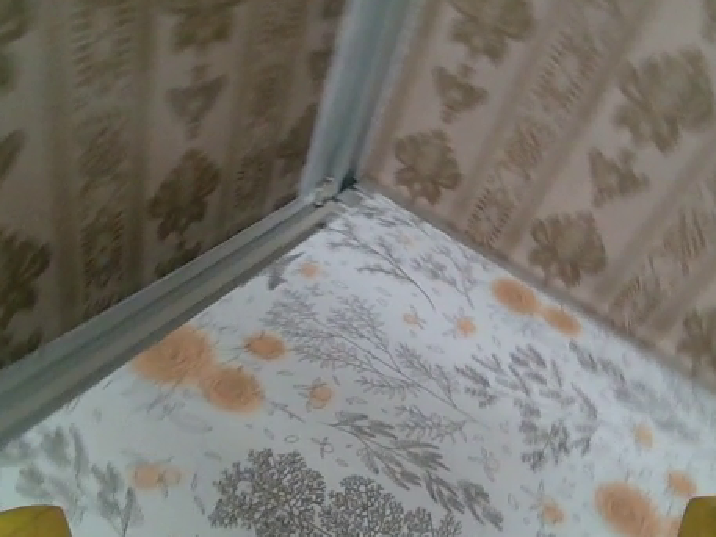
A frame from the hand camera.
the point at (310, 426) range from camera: 33 cm.
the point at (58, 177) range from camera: 32 cm.
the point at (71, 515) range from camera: 26 cm.
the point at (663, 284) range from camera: 48 cm.
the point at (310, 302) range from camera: 41 cm.
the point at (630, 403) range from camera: 42 cm.
